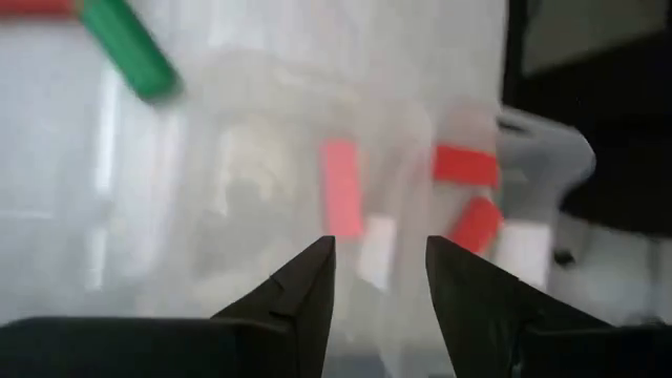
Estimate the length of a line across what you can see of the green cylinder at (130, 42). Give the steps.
Physical span ≈ 2.7 cm
Edge pixels: (111, 57), (146, 31)
Span in the image = √((146 - 111)² + (57 - 31)²) = 44 px
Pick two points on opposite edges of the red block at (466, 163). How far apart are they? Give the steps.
Physical span ≈ 3.1 cm
Edge pixels: (464, 184), (468, 149)
Span in the image = √((468 - 464)² + (184 - 149)²) = 35 px
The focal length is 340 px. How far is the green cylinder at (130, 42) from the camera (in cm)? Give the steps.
Distance from the camera = focal length × physical span / span in the image = 340 × 2.7 / 44 = 20.9 cm
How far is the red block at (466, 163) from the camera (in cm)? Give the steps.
Distance from the camera = focal length × physical span / span in the image = 340 × 3.1 / 35 = 30.1 cm
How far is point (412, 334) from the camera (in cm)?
29.8
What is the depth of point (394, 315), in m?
0.294
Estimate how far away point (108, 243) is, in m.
0.229
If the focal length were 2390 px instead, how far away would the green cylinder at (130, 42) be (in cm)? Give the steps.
Distance from the camera = focal length × physical span / span in the image = 2390 × 2.7 / 44 = 146.7 cm
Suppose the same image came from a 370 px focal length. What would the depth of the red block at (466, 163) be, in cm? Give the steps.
Distance from the camera = focal length × physical span / span in the image = 370 × 3.1 / 35 = 32.8 cm
